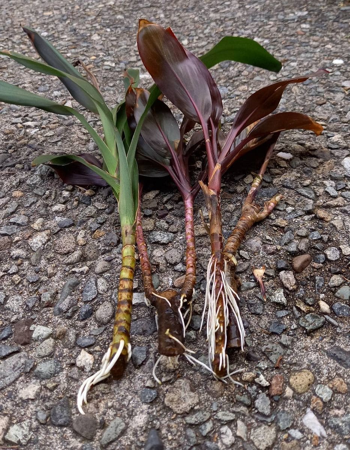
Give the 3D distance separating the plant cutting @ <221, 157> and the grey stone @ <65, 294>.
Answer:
Around 203 mm.
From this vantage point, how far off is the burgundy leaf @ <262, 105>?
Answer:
Around 618 mm.
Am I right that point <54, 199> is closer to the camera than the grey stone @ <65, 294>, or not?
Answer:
No.
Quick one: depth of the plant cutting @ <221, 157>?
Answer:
Around 621 mm.
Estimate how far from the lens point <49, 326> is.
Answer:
Around 543 mm.
